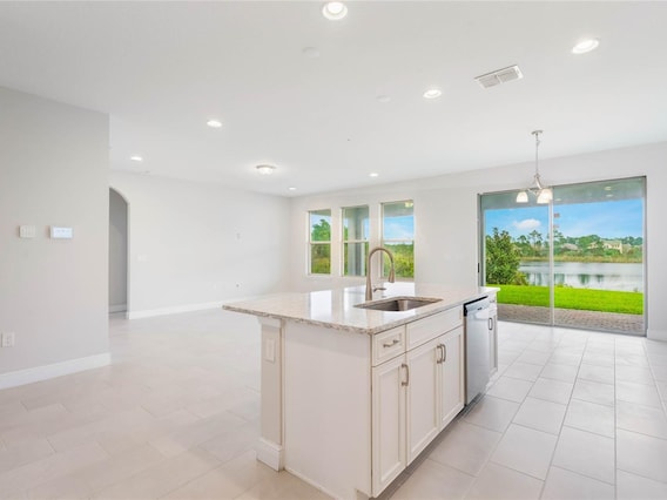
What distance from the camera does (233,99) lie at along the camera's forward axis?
10.9 feet

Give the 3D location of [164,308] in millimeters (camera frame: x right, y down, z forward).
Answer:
(-3335, 1150, 6845)

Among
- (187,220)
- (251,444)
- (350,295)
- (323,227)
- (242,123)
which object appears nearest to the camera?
(251,444)

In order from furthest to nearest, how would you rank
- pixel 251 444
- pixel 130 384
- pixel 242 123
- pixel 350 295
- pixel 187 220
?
1. pixel 187 220
2. pixel 242 123
3. pixel 130 384
4. pixel 350 295
5. pixel 251 444

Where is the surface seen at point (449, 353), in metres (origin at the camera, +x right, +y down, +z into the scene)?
(0.77, 0.69, 2.28)

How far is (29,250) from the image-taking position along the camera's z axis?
323 cm

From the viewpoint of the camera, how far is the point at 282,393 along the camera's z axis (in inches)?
76.9

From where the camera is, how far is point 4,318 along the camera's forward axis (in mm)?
3095

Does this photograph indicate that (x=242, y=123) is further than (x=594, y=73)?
Yes

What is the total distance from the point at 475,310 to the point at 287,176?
197 inches

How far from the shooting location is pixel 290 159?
18.0 feet

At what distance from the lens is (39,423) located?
8.24ft

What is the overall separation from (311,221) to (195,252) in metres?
3.07

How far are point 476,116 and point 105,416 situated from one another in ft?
14.4

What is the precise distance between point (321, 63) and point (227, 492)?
2873 mm

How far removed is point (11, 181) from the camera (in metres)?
3.13

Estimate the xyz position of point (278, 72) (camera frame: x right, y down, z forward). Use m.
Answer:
(-0.44, -1.45, 2.80)

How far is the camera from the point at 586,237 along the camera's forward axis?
5365mm

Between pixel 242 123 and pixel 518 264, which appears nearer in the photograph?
pixel 242 123

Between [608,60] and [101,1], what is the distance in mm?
3519

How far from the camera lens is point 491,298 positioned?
121 inches

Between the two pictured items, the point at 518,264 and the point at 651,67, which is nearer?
the point at 651,67

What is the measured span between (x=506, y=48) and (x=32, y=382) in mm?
4933
